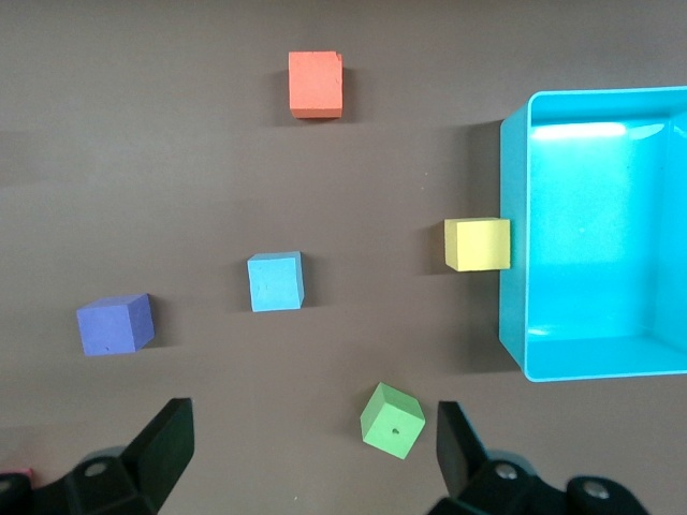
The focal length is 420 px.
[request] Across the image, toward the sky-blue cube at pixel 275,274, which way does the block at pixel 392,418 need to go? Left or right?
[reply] left
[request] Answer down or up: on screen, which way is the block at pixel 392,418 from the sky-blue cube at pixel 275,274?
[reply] down
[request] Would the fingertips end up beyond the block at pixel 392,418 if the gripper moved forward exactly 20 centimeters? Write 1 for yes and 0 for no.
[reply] 0
